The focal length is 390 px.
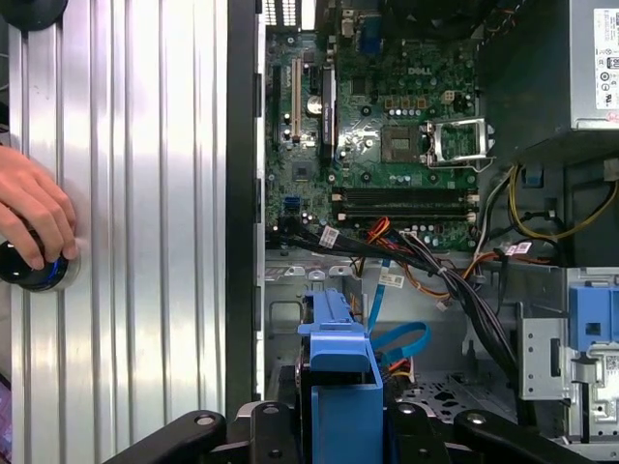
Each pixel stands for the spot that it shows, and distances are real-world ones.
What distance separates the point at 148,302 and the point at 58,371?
0.428 feet

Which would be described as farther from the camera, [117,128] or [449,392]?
[117,128]

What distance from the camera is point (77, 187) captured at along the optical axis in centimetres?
44.1

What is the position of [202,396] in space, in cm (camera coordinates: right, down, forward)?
(-12.1, 18.5, 44.0)

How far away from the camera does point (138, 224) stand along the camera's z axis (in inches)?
17.41

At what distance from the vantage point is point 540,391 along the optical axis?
283mm

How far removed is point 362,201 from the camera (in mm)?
417

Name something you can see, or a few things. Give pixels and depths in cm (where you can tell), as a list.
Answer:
- blue carrier (338, 382): 11.8 cm
- loose blue flat cable (401, 338)

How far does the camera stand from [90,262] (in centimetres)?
44.0

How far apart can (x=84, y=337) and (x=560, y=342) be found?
0.473 metres

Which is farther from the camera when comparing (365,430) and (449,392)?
(449,392)

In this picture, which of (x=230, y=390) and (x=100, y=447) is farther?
(x=100, y=447)

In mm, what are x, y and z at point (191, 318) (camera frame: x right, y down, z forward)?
(-133, 95, 441)

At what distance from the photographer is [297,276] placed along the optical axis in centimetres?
28.5

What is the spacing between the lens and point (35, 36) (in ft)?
1.463

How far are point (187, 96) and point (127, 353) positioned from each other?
306 mm

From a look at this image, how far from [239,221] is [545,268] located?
0.790ft

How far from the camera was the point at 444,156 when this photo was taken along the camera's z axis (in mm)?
430
